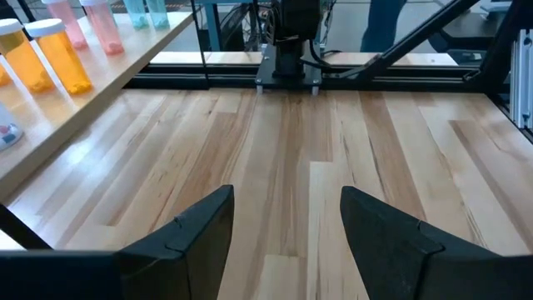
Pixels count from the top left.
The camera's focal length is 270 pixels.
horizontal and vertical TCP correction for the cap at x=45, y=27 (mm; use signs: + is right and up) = [-193, +77]
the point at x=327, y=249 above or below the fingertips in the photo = below
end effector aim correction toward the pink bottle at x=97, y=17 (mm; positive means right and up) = [-209, +97]
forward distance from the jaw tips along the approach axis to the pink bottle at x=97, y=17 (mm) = 245
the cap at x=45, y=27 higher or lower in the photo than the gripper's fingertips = higher
